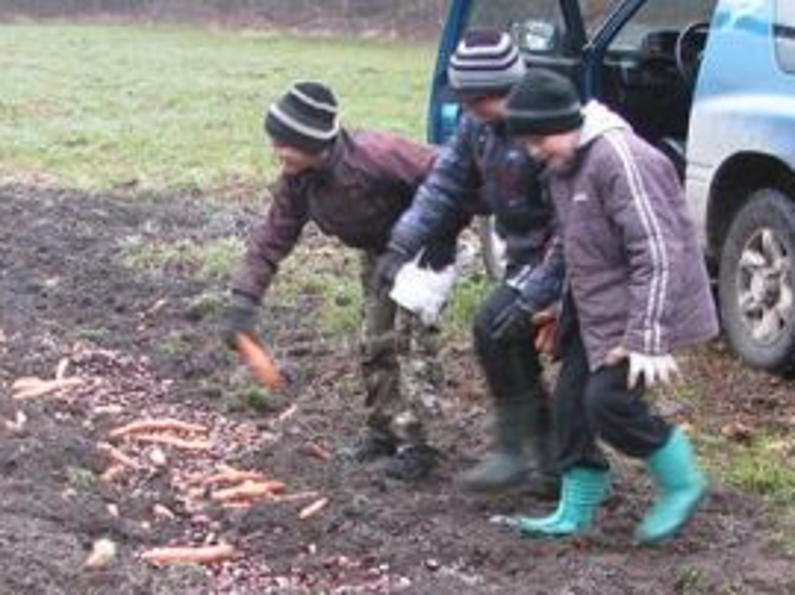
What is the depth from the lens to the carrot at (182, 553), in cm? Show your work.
Edge pixels: (141, 558), (235, 552)
Real size parallel to the image plane ≈ 32.7 cm
Size in the image = √((235 − 141)² + (558 − 552)²) = 94 px
Focal length ≈ 2080 px
Depth = focal length × real size / size in the image = 2080 × 32.7 / 94 = 723.6 cm
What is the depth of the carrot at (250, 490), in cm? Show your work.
Edge pixels: (203, 490), (286, 490)
Real size parallel to the image plane ≈ 32.2 cm
Size in the image = 286 − 203 = 83 px
Depth = focal length × real size / size in the image = 2080 × 32.2 / 83 = 806.9 cm
